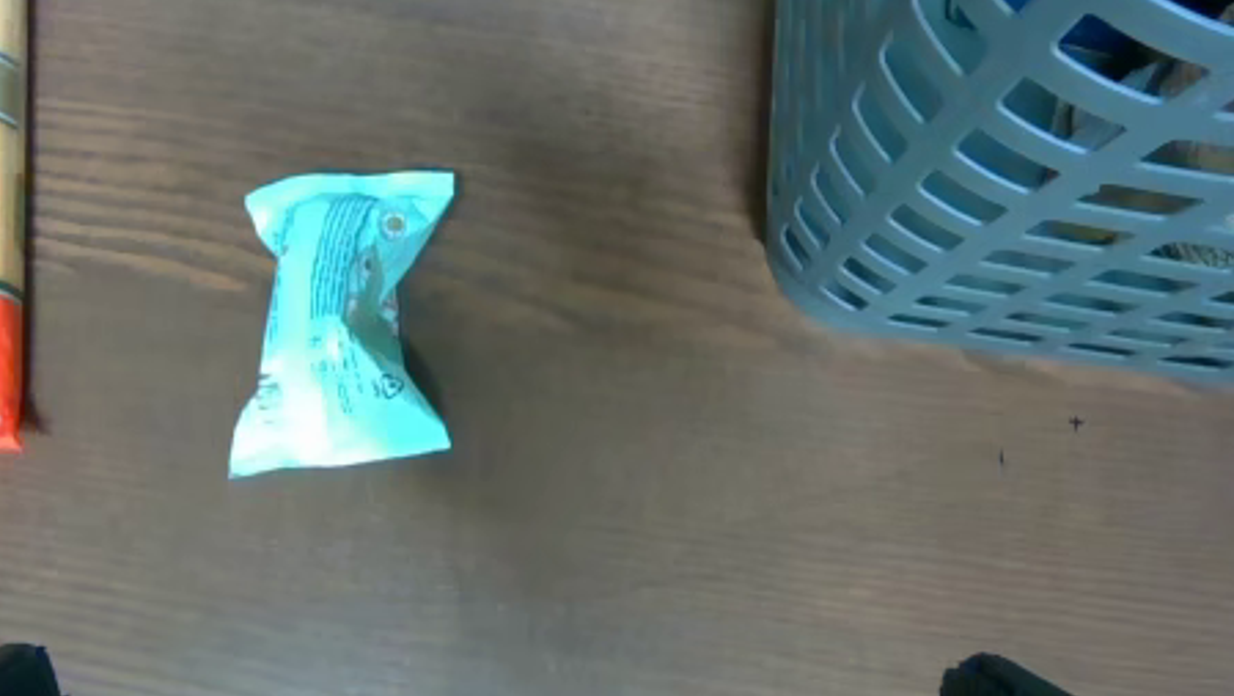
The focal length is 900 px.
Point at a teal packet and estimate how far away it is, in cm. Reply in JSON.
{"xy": [336, 411], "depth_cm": 31.9}
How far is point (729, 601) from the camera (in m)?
0.35
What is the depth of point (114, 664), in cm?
33.0
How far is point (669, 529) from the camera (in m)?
0.35
